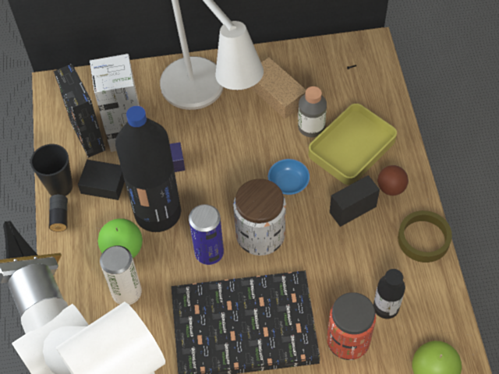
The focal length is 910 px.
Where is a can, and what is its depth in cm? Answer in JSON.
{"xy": [207, 234], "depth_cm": 152.2}
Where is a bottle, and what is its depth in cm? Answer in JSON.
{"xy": [312, 112], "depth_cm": 169.8}
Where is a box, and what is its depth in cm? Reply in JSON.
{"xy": [79, 110], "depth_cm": 162.6}
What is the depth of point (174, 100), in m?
1.797
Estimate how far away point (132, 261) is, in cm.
149.2
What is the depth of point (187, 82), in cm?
181.9
